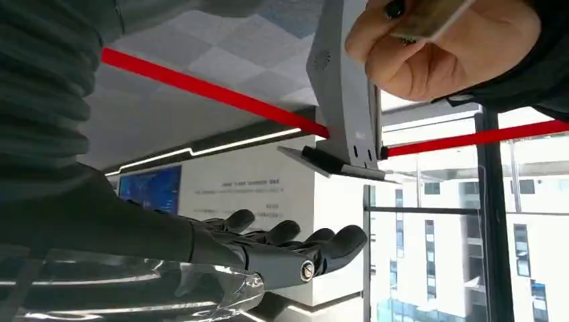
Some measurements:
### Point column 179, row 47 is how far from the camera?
2244 mm.

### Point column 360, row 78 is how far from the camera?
1337 mm.

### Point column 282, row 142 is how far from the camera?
4026 mm.

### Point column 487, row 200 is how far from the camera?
2928 mm.

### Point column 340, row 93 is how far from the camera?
1208 mm.

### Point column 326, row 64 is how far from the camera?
1291 mm.

